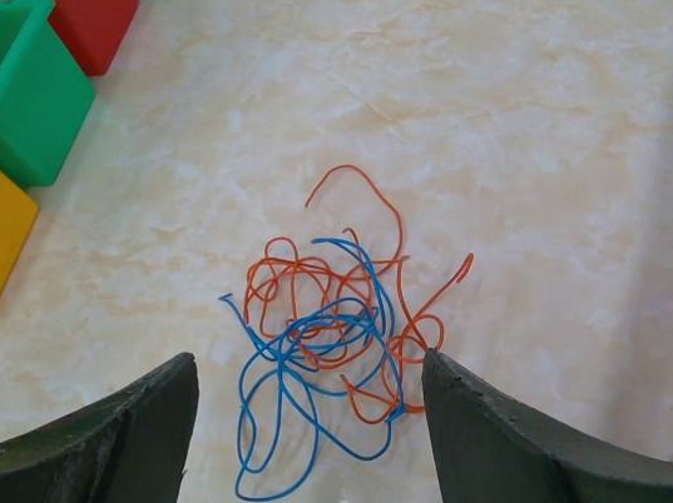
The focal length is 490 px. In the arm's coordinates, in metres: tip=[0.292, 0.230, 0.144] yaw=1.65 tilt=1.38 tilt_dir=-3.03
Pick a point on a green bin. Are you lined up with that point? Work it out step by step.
Green bin: at (26, 133)
Where the gripper would land if lowered vertically: (352, 451)
Gap right in the picture ≈ -0.221 m
Gap up in the picture ≈ 0.216 m
Picture right, in the arm's axes = (cos(yaw), sin(yaw)) = (cos(1.65), sin(1.65)) = (-0.079, 0.997)
Picture up, in the arm's axes = (-sin(yaw), cos(yaw)) = (-0.997, -0.079)
Move = gap right × picture right + gap up × picture up = -0.221 × (-0.079, 0.997) + 0.216 × (-0.997, -0.079) = (-0.198, -0.237) m
Goal = tip + move = (0.292, 0.230) + (-0.198, -0.237) = (0.094, -0.007) m
Length of the move = √((-0.198)² + (-0.237)²) = 0.309 m
Lined up (within 0.02 m)? 0.309 ≥ 0.02, so no
